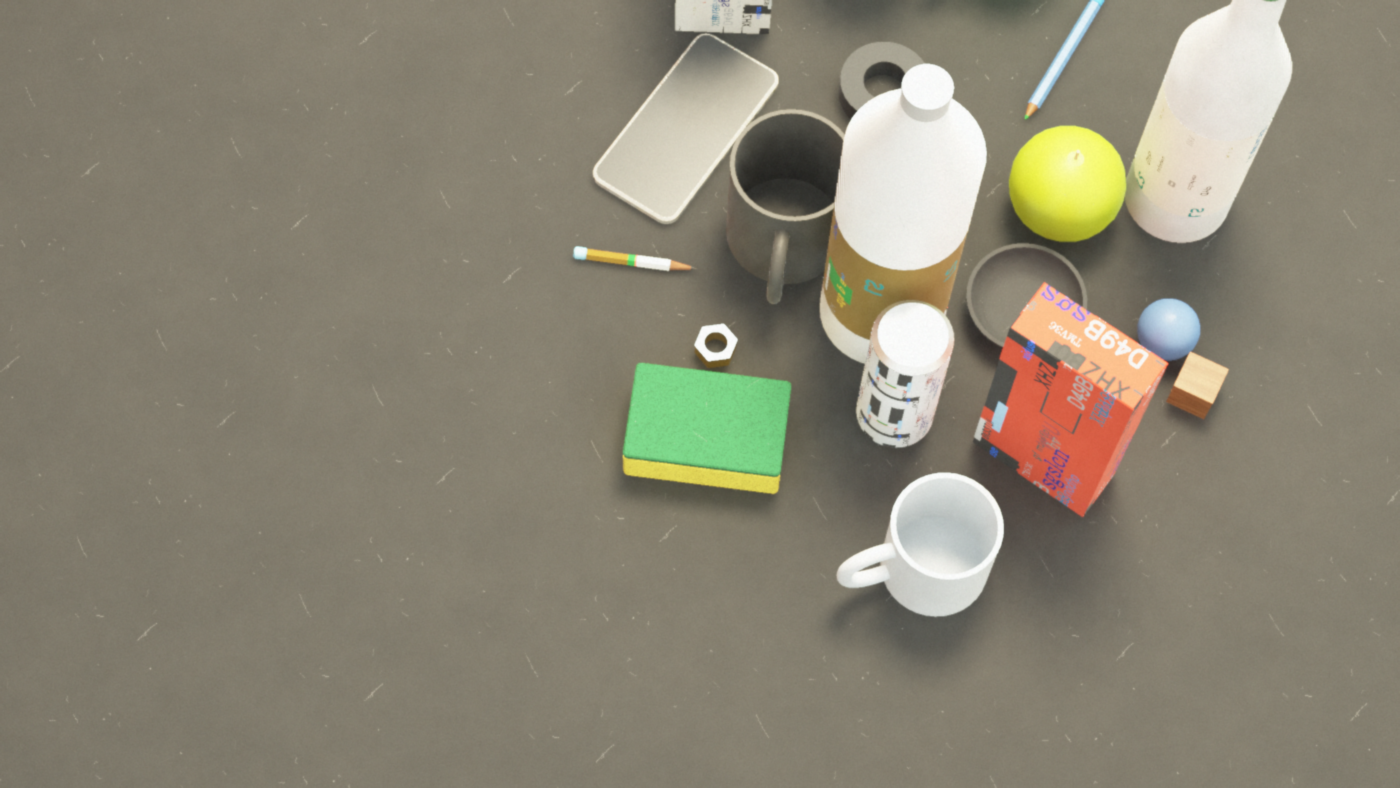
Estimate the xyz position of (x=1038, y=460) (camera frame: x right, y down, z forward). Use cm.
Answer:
(22.7, 4.5, 163.5)

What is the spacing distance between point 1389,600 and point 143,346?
870mm

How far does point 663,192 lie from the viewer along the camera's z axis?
1.744 meters

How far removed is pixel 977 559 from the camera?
5.396ft

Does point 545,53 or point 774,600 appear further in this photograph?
point 545,53

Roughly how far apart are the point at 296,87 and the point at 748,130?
35.1 cm

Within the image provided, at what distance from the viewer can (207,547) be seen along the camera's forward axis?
1.643 m

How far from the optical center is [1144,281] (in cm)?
173.2

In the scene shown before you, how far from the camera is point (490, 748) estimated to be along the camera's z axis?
5.225ft

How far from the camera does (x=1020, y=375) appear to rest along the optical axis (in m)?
1.549

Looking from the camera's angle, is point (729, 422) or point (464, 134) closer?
point (729, 422)

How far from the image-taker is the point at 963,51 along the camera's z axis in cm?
180.3

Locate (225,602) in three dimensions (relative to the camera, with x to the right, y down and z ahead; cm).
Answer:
(-31.6, 13.9, 162.8)

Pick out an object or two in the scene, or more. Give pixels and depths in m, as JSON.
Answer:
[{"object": "nut", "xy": [718, 335], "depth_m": 1.702}, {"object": "phone", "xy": [685, 128], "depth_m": 1.764}]

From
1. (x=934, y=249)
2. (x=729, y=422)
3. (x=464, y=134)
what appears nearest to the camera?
(x=934, y=249)

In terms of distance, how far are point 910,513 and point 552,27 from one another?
463 millimetres

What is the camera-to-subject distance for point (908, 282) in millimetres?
1578

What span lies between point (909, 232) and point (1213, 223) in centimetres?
32.0
